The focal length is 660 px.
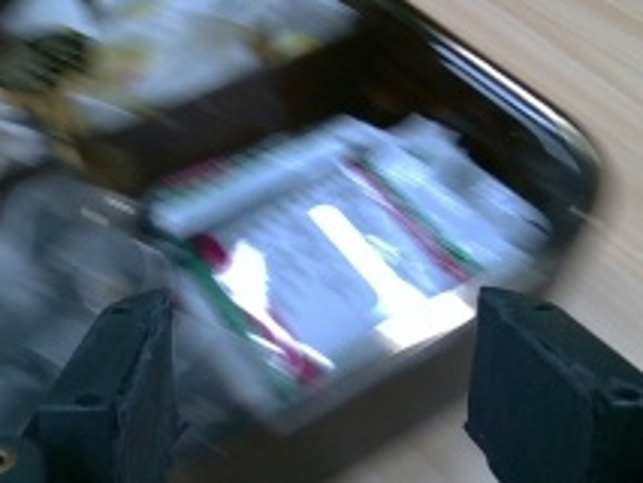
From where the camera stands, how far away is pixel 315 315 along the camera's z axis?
17.7 centimetres

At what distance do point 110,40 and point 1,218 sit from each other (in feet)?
0.296

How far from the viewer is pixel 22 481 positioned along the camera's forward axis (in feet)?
0.195

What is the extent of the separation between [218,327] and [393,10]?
0.457 ft

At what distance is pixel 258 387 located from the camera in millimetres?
160

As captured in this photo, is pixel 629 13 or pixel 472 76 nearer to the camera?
pixel 472 76

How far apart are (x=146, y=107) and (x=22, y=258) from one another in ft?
0.259

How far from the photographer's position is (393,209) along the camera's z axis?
190 mm

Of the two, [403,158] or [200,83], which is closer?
[403,158]

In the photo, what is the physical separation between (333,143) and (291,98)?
5.5cm

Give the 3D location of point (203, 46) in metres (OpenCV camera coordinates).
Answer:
(-0.046, -0.074, 0.254)

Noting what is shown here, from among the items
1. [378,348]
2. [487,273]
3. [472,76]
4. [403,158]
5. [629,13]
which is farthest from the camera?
[629,13]

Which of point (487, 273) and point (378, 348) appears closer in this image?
point (378, 348)

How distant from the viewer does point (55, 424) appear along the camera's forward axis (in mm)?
65

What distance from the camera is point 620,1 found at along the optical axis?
358 millimetres

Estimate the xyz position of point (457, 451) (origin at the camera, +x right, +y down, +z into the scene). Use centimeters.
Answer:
(4.1, 6.5, 20.1)

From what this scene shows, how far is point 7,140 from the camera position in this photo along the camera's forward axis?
0.703ft

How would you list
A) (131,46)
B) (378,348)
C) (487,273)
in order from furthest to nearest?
(131,46) → (487,273) → (378,348)

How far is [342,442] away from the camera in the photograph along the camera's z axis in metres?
0.168

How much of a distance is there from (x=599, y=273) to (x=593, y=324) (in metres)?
0.024

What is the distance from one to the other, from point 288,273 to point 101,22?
0.534ft

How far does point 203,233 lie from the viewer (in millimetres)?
198

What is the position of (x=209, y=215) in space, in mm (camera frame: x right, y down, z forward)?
(-35, -8, 201)
